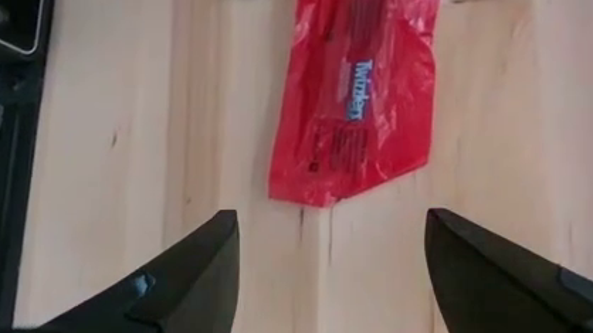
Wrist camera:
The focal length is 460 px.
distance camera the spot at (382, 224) 19.0 cm, roughly.
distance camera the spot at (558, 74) 18.5 cm, roughly.
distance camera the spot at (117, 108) 22.0 cm, roughly.
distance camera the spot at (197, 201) 20.6 cm, roughly.
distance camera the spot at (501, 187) 18.3 cm, roughly.
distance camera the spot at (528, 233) 17.9 cm, roughly.
